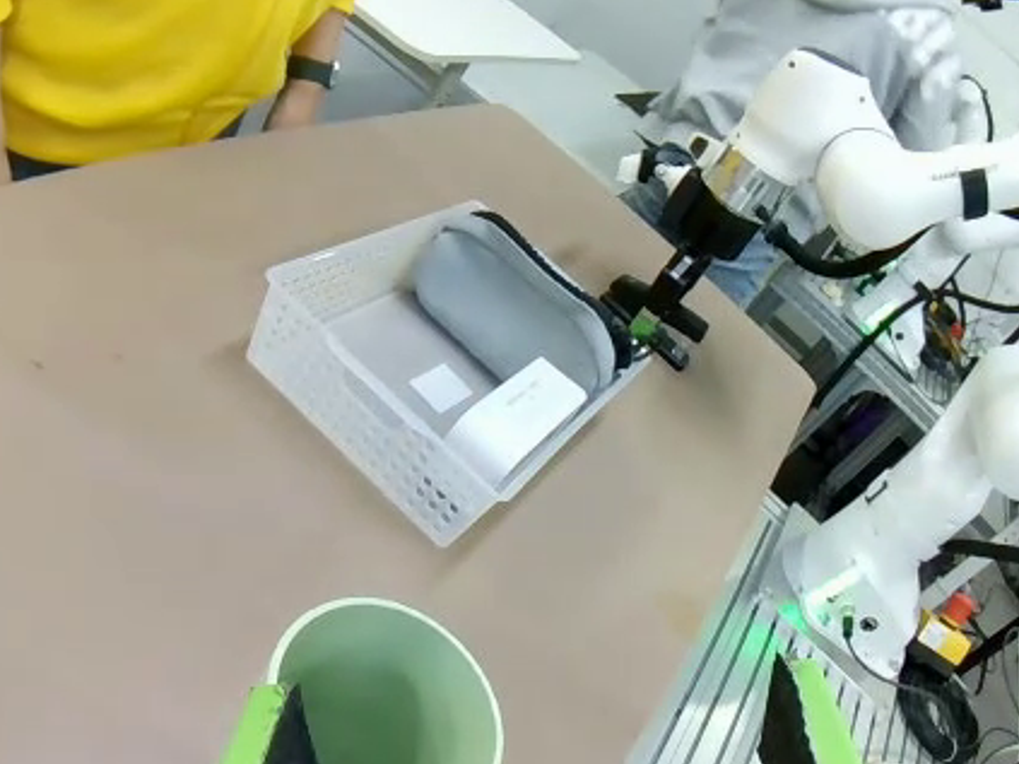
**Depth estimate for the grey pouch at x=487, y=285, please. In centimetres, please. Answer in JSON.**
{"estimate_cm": 70.3}

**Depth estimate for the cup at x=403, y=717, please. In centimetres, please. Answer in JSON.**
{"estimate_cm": 34.4}

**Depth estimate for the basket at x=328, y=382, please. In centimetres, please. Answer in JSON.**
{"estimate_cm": 56.0}

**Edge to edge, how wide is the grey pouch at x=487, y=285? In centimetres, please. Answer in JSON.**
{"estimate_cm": 9.8}

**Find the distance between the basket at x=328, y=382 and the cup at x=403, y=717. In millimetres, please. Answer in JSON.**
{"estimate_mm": 270}

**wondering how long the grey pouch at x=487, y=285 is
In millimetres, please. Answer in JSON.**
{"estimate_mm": 181}

